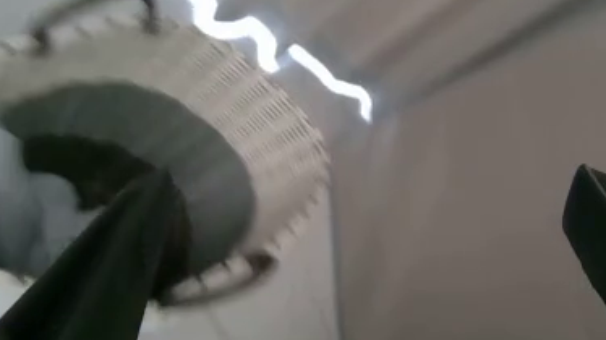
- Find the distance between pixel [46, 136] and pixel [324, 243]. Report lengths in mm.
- Roughly 720 mm.
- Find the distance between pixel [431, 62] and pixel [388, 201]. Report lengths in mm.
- Roughly 459 mm.
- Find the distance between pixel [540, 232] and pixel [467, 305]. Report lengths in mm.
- Roughly 197 mm.
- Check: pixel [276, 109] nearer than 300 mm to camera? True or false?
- False.
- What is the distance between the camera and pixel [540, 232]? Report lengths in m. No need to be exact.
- Roughly 0.95 m.
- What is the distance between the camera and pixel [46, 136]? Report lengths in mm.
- Roughly 773 mm.
